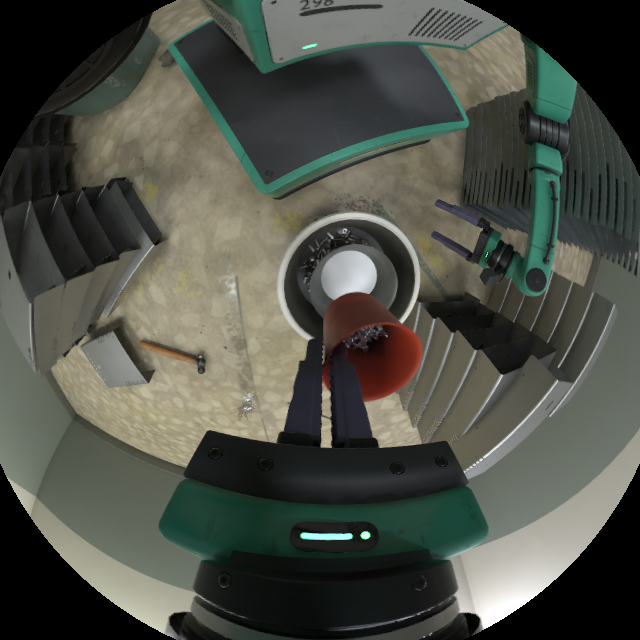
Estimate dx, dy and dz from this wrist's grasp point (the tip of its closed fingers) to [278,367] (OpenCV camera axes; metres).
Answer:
(-0.148, 0.141, 0.542)

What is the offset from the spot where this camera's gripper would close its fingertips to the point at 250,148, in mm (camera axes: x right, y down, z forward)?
(-101, -259, 46)

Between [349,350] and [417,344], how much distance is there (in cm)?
8.2

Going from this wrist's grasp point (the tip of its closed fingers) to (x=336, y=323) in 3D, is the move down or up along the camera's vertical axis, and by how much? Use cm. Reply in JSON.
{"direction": "up", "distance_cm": 2.0}

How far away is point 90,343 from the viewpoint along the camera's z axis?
19.80 inches

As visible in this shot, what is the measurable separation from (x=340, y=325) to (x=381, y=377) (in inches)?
2.65

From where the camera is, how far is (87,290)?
0.27 metres

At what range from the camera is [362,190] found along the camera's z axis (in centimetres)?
45.8

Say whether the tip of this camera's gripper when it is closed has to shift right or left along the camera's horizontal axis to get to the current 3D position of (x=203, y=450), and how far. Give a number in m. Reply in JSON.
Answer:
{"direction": "left", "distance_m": 0.039}

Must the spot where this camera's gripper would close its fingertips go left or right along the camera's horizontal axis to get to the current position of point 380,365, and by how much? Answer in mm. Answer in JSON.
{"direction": "right", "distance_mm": 50}

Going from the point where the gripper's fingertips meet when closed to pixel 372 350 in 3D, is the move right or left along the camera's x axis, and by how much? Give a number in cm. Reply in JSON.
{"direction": "right", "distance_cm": 4.7}

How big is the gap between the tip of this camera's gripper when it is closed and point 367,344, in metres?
0.06

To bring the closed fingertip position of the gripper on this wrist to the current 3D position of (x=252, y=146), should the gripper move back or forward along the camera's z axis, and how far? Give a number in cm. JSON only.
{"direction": "forward", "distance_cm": 4.5}

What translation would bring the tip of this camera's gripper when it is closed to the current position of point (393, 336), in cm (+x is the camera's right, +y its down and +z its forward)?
(6.2, -0.8, 1.7)

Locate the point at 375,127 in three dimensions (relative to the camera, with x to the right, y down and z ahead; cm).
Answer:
(8.0, -27.6, 20.6)

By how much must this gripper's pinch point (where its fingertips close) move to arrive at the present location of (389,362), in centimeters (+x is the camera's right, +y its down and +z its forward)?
(5.7, 1.5, 1.3)

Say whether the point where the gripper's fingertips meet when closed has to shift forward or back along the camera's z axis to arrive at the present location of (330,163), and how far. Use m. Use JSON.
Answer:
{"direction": "forward", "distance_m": 0.071}

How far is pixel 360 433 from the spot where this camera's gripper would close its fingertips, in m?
0.10

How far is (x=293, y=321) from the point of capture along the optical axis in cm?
24.7

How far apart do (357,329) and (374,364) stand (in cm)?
7.8
